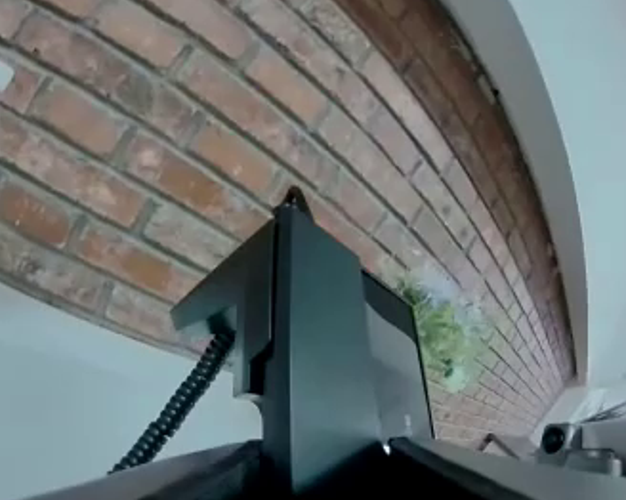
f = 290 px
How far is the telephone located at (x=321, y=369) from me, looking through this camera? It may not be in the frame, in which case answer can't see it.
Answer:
96 millimeters
